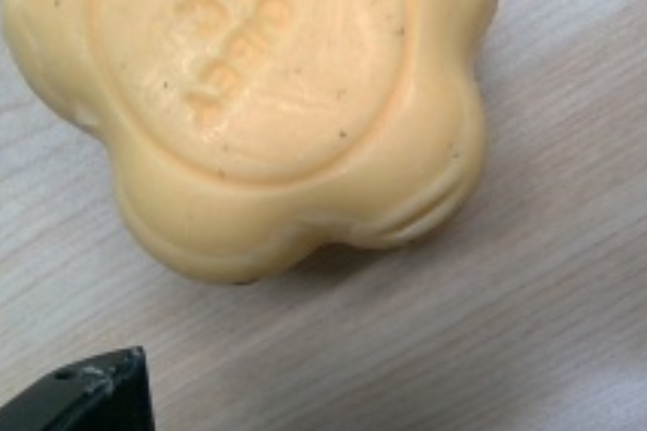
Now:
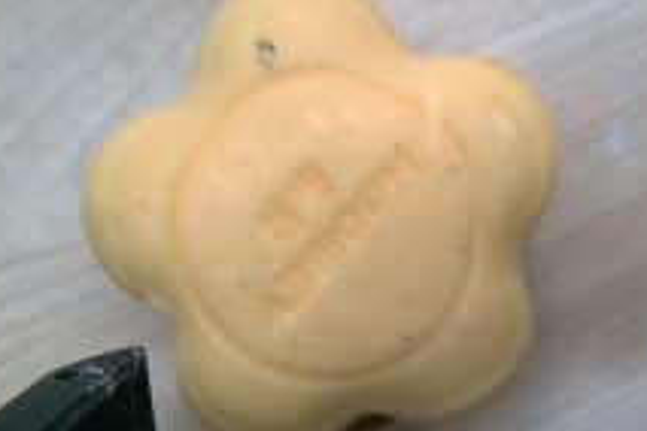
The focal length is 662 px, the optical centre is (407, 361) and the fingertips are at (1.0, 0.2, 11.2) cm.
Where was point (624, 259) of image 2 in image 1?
[597, 87]
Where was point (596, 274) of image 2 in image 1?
[568, 105]
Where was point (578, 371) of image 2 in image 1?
[553, 214]
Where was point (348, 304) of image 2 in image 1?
[279, 99]
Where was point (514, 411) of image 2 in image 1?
[488, 258]
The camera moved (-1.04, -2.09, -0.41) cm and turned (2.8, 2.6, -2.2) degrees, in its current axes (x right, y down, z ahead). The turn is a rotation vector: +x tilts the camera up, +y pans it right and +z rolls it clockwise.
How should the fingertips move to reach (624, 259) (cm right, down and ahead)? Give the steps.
In image 1: (597, 87)
Lens distortion: small
Corrected for the turn = (597, 87) rotated by (-2.8, -2.6, 2.2) degrees = (571, 134)
Disparity in y = 134 - 259 = -125 px
Pixels from centre = 134 - 361 = -227 px
Depth = (focal length * move down - pixels from centre * move ahead) / disparity = (662 * (-2.09) - (-227) * (-0.41)) / (-125) = (-1383.58 - 93.07) / (-125) = -1476.65 / (-125) = 11.8 cm
Right of the camera = (x - centre x) * depth / focal length = (624 - 407) * 11.8 / 662 = 3.9 cm
Down from the camera = (y - centre y) * depth / focal length = (259 - 361) * 11.8 / 662 = -1.8 cm
Offset = (right, down, depth) - fingertips = (3.9, -1.8, 11.8) - (1.0, 0.2, 11.2) = (2.9, -2.0, 0.6) cm
Would closing now pinch that exact spot? maybe
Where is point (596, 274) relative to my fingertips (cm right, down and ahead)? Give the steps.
In image 1: (568, 105)
Lens distortion: small
Corrected for the turn = (568, 105) rotated by (-2.8, -2.6, 2.2) degrees = (543, 149)
Disparity in y = 149 - 274 = -125 px
Pixels from centre = 149 - 361 = -212 px
Depth = (focal length * move down - pixels from centre * move ahead) / disparity = (662 * (-2.09) - (-212) * (-0.41)) / (-125) = (-1383.58 - 86.92) / (-125) = -1470.5 / (-125) = 11.8 cm
Right of the camera = (x - centre x) * depth / focal length = (596 - 407) * 11.8 / 662 = 3.4 cm
Down from the camera = (y - centre y) * depth / focal length = (274 - 361) * 11.8 / 662 = -1.6 cm
Offset = (right, down, depth) - fingertips = (3.4, -1.6, 11.8) - (1.0, 0.2, 11.2) = (2.4, -1.8, 0.6) cm
Would closing now pinch that exact spot? maybe
